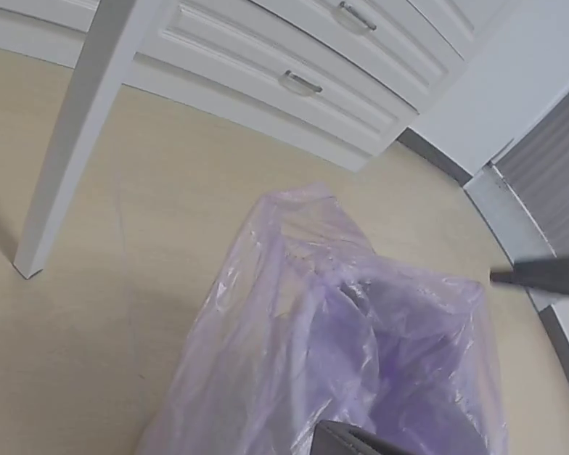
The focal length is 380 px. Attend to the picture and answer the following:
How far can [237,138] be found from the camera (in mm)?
857

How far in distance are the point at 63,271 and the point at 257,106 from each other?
64.3 cm

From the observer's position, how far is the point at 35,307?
0.32m

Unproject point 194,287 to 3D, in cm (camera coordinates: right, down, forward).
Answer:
(-11.7, 8.0, 48.7)

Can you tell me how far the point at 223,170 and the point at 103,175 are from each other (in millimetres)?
270

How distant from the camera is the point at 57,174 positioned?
25.0 cm

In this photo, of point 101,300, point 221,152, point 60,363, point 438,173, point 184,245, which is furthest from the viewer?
point 438,173

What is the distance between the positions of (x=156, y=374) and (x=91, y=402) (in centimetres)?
8.3

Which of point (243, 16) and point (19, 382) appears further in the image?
point (243, 16)

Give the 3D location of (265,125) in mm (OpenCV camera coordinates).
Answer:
(-40, -252, 937)

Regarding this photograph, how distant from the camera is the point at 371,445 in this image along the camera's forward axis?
0.09 m

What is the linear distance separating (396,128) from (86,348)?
39.87 inches

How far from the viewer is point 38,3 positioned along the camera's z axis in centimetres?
49.4

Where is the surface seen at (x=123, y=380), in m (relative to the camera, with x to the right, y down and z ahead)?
(-0.155, 0.159, 0.341)

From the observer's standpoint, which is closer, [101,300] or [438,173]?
[101,300]

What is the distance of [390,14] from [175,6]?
1.514ft

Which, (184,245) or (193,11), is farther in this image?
(193,11)

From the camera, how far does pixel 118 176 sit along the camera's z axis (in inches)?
20.55

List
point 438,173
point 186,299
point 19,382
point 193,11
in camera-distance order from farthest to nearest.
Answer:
point 438,173 → point 193,11 → point 186,299 → point 19,382

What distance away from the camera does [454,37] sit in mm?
904

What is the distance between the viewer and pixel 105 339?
35.2cm

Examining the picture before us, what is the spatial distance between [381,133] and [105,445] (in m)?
1.03

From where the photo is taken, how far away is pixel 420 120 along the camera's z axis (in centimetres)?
199.2
